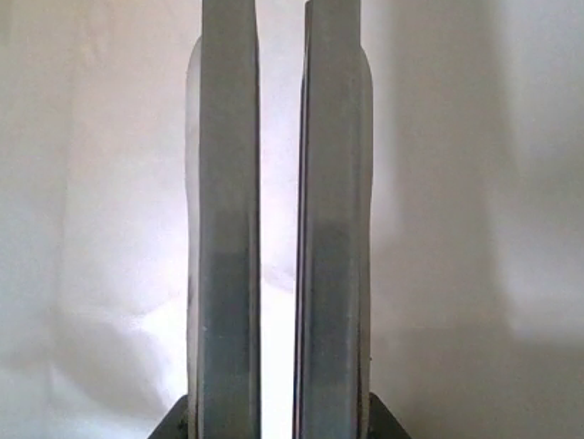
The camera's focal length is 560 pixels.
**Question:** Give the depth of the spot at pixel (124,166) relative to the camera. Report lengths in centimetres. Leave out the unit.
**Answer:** 22.9

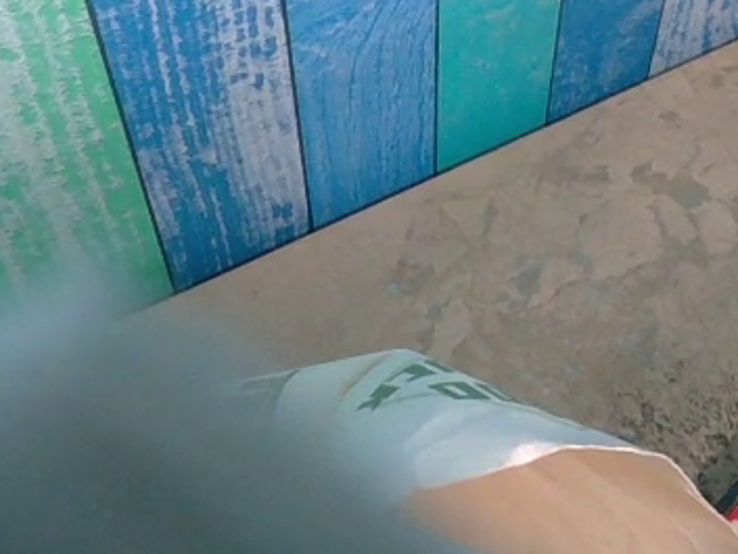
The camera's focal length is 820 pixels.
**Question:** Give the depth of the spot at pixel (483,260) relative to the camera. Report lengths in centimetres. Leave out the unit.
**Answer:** 47.7

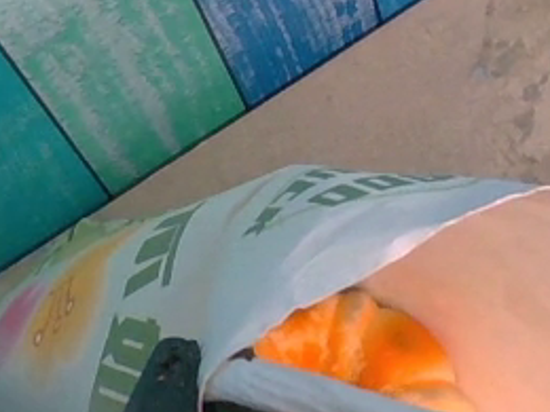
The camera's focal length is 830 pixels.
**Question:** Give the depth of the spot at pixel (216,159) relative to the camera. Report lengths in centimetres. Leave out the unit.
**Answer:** 44.9

